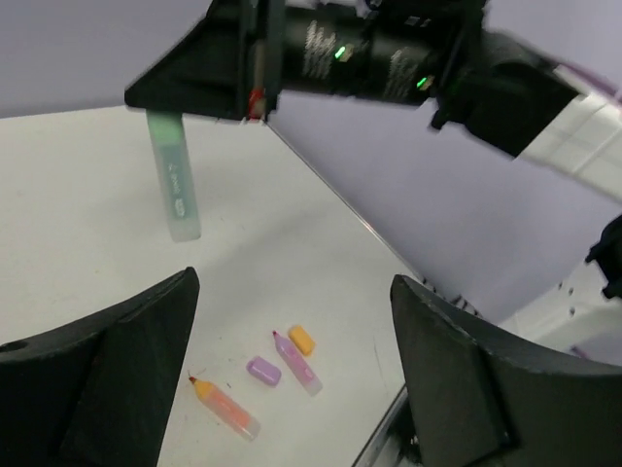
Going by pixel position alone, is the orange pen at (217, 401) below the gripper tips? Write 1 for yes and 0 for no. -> 1.
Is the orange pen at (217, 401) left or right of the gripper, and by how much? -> About 10.4 centimeters to the left, I think.
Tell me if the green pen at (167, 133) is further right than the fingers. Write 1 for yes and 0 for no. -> 0
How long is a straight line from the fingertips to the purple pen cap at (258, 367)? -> About 38.5 centimeters.
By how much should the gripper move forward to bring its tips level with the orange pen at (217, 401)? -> About 5.2 centimeters along the axis.
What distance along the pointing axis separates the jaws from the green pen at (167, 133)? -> Estimated 13.5 centimeters.
